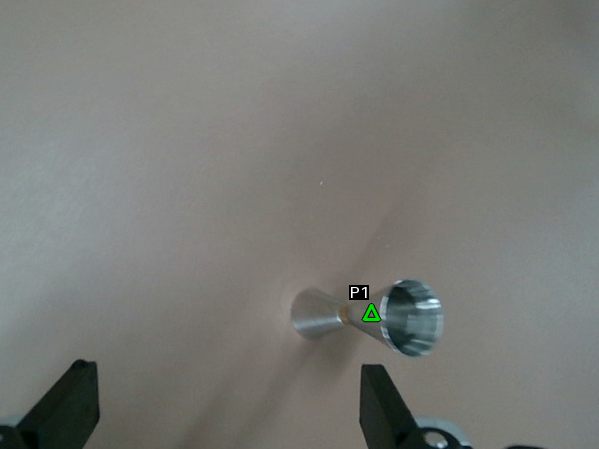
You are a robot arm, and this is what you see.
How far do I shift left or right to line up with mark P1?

8.1 cm right.

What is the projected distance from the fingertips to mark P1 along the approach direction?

~11.9 cm.

